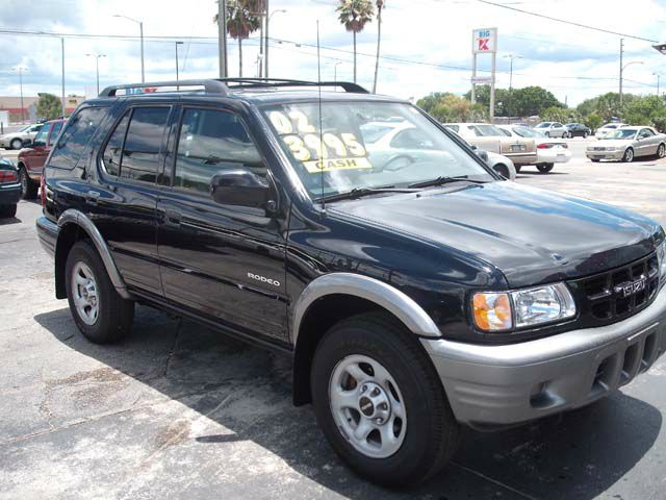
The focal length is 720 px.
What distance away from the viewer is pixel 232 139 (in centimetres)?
404

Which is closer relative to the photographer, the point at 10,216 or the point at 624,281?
the point at 624,281

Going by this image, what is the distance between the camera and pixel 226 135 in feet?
13.4

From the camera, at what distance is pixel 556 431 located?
3828 millimetres

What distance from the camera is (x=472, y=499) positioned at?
3.20 m

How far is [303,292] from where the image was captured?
3.46m

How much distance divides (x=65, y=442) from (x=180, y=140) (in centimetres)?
186

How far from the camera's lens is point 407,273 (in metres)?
3.03

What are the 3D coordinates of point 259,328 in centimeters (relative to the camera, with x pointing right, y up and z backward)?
(-40, -43, -391)

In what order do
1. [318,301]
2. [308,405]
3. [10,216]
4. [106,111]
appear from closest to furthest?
[318,301]
[308,405]
[106,111]
[10,216]

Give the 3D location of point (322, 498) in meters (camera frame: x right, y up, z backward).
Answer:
(-0.05, -1.12, -3.24)

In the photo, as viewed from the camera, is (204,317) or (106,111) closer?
(204,317)

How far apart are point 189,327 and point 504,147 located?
652 inches

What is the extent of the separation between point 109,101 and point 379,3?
48.3 m

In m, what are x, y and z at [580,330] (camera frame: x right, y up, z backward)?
(1.03, -0.34, -2.98)

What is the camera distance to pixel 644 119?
60.0 metres

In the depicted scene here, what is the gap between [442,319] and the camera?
291cm

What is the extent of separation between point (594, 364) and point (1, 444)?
3.05 meters

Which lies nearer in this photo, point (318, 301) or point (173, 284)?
point (318, 301)

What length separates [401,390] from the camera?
306cm

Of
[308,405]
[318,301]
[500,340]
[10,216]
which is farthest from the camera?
[10,216]

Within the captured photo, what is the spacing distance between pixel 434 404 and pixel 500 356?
371 mm

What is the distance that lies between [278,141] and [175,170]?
0.89 meters
